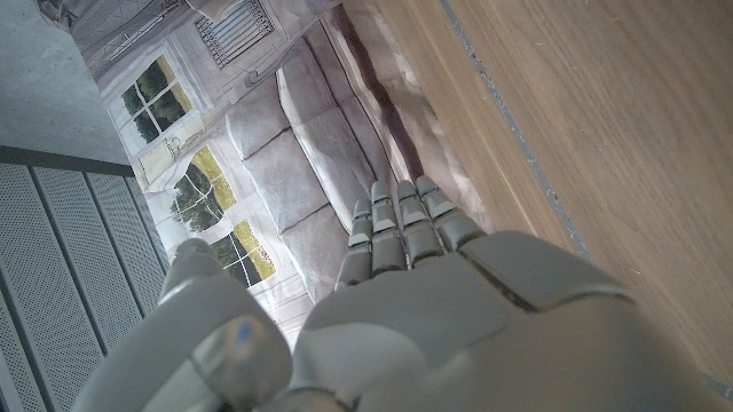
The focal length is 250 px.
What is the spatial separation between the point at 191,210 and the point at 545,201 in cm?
82.4

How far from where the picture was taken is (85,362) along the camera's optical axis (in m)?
1.018

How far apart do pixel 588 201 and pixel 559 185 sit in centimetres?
3.8

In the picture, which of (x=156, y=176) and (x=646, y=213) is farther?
(x=156, y=176)

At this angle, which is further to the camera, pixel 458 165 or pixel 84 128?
pixel 84 128

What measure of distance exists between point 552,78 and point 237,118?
0.614m

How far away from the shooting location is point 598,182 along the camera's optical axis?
9.61 inches

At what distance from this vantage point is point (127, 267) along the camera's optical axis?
4.264 ft

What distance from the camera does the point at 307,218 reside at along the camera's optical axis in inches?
23.33

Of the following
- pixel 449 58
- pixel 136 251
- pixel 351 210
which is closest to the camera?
pixel 449 58

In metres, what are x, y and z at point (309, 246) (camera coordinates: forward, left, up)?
(0.591, 0.118, -0.072)

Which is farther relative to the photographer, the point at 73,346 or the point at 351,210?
the point at 73,346

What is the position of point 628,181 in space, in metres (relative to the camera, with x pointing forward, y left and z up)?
(0.214, -0.225, 0.024)

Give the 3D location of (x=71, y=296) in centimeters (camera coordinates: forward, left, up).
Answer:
(106.3, 120.5, -32.3)

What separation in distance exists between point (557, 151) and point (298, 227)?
0.490 metres

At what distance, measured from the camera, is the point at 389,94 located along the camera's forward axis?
1.969ft

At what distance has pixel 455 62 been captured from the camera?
397 millimetres

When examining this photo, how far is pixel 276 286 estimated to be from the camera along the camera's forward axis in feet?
2.100

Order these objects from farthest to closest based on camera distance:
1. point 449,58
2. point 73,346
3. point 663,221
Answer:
point 73,346
point 449,58
point 663,221

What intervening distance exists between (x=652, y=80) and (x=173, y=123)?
0.934 metres

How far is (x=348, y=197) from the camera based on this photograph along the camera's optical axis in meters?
0.584

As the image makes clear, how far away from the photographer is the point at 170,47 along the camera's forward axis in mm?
718

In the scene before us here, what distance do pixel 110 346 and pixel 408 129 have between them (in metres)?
1.483
